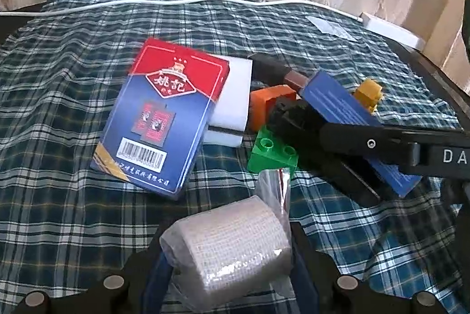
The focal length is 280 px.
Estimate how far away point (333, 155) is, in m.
0.17
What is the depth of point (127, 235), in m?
0.14
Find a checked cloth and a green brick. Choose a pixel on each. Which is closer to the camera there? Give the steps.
Checked cloth: at (7, 213), depth ≈ 13.1 cm
Green brick: at (271, 153), depth ≈ 18.0 cm
Compare the depths: 13.1 < 18.0
Closer: checked cloth
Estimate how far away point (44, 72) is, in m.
0.23
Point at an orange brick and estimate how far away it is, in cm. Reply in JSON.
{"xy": [263, 98], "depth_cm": 19.9}
